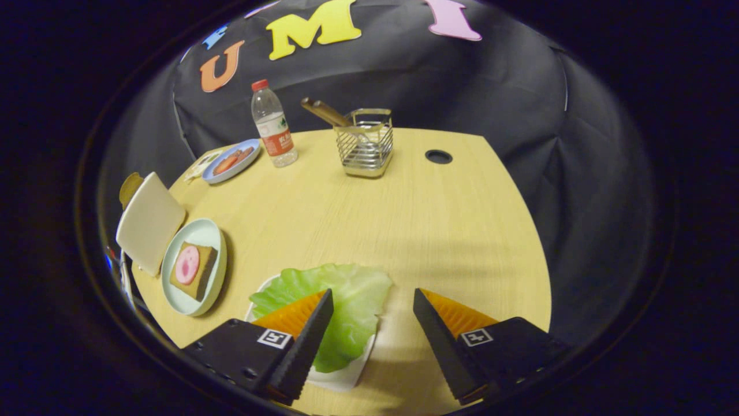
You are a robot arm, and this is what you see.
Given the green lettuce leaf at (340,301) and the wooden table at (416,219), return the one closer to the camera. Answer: The green lettuce leaf.
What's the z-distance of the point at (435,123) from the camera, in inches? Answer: 21.3 inches.
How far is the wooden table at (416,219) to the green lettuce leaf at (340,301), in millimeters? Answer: 147 millimeters.
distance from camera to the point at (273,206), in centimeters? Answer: 27.9 centimeters.
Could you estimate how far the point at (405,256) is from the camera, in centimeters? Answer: 20.0 centimeters.
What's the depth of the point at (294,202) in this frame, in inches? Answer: 11.1 inches.
